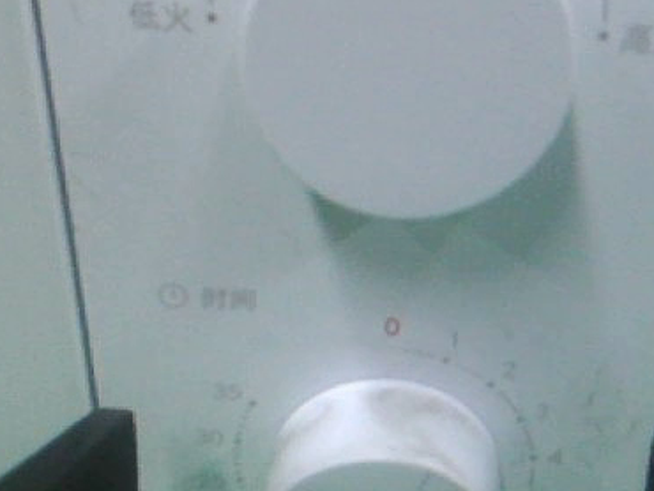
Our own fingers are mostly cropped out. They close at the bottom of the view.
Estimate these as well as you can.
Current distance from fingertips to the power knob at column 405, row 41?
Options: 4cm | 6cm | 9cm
6cm
